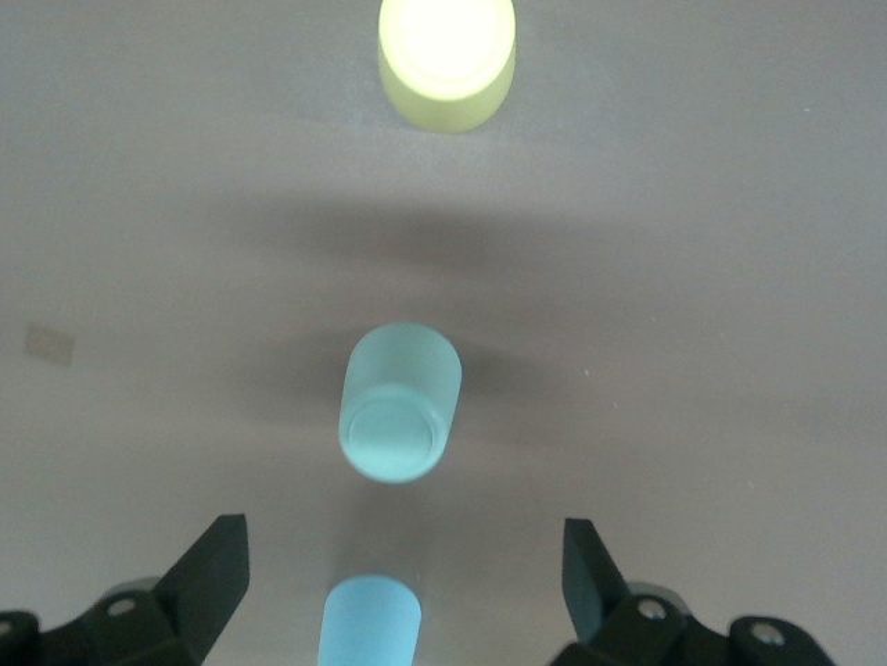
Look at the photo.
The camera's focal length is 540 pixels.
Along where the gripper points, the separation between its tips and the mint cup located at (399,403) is 4.2 in.
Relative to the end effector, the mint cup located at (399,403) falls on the left.
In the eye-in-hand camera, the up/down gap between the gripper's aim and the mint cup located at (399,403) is 0.5 in up.
